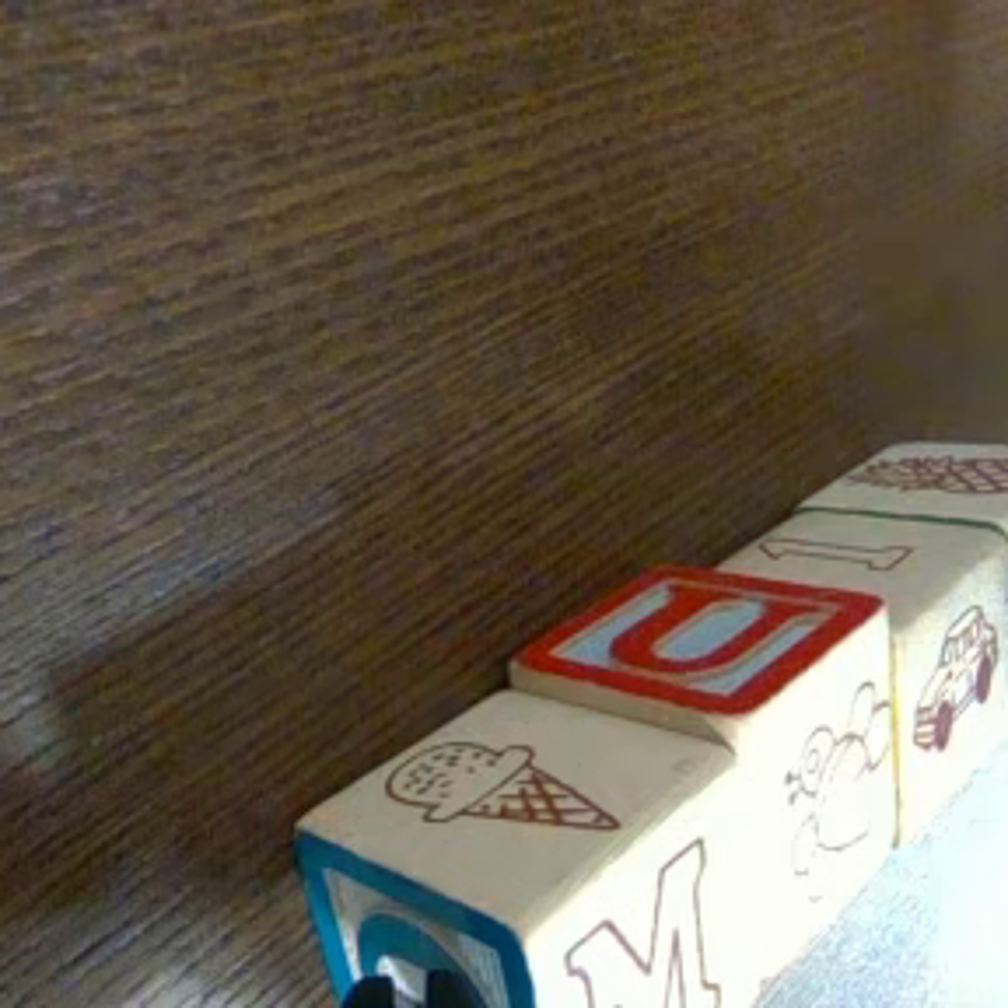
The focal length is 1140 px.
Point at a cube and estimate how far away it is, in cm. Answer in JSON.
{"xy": [925, 565], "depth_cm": 13.6}
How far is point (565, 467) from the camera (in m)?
0.128
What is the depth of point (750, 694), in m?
0.108
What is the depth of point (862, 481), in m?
0.165
